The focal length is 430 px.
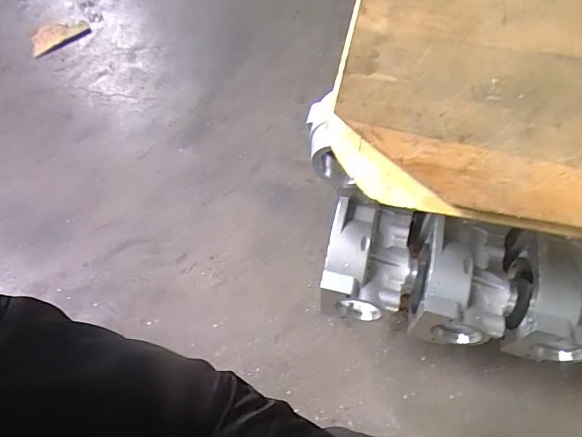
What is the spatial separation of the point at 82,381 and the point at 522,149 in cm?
54.3

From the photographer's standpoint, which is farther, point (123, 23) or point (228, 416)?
point (123, 23)

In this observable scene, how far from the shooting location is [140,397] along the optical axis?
278 millimetres

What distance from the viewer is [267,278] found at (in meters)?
1.005

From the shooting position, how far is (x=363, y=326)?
94.5 centimetres

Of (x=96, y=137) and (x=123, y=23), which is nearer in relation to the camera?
(x=96, y=137)

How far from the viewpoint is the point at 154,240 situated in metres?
1.067

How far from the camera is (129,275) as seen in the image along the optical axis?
103.6 cm

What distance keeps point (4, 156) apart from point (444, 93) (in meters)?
1.219

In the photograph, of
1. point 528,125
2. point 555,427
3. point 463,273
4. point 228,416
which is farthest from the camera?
point 555,427

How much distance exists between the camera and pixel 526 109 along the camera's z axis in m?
0.585

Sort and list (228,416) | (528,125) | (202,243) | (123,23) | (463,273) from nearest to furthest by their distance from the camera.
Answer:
1. (228,416)
2. (528,125)
3. (463,273)
4. (202,243)
5. (123,23)

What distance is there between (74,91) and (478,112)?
128.3 centimetres

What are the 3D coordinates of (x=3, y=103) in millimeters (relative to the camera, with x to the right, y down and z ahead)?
(-934, -372, 1408)

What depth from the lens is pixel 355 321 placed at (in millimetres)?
941

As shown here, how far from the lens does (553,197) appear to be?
518 mm

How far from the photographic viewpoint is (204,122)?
1239 mm

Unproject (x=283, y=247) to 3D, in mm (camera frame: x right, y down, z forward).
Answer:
(-18, 70, 1048)

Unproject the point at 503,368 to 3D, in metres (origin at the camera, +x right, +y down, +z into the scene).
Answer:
(0.440, 0.309, 0.895)

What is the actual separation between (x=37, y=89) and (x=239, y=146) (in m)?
0.757

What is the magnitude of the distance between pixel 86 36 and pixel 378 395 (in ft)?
4.986

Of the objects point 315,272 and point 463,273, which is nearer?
point 463,273

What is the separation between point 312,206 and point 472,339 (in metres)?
0.506
